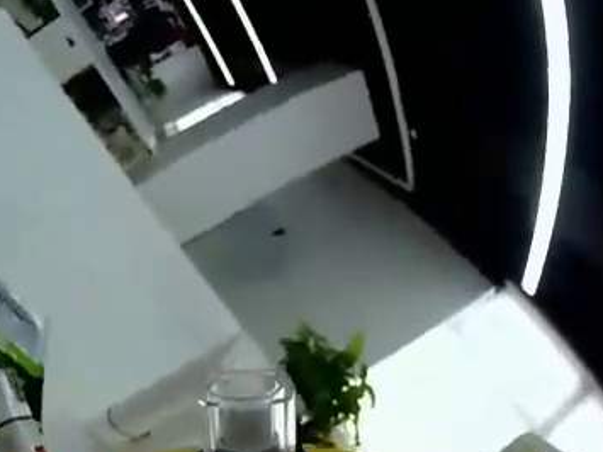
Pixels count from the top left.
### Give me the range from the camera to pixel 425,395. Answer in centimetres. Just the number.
214.4

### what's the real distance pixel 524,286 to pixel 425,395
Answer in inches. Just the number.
41.6

